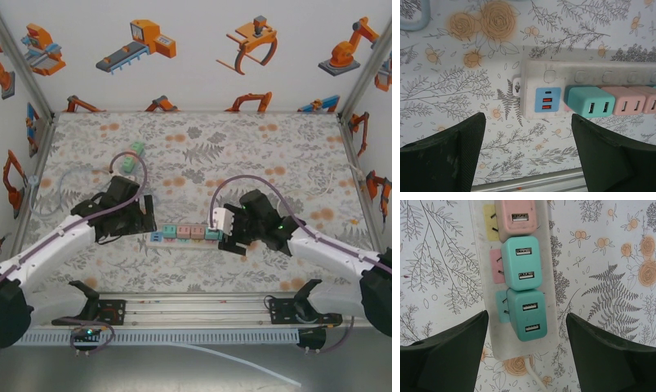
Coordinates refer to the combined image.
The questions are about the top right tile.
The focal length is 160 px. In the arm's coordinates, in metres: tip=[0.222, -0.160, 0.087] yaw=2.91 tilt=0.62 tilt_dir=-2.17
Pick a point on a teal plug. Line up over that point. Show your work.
Teal plug: at (591, 105)
Where the gripper would land: (514, 94)
Offset right in the picture ~ 0.073 m
Offset up in the picture ~ 0.002 m
Picture right, in the arm's axes = (cos(yaw), sin(yaw)) = (cos(2.91), sin(2.91)) = (-0.973, 0.230)
Picture up, in the arm's axes = (-sin(yaw), cos(yaw)) = (-0.230, -0.973)
Move = offset right * picture right + offset up * picture up = 0.073 * (-0.973, 0.230) + 0.002 * (-0.230, -0.973) = (-0.071, 0.015) m
New position = tip + move = (0.222, -0.160) + (-0.071, 0.015) = (0.151, -0.145) m
Distance to move = sqrt((-0.071)**2 + 0.015**2) = 0.073 m
Lined up to begin with (within 0.02 m)? 0.073 >= 0.02, so no
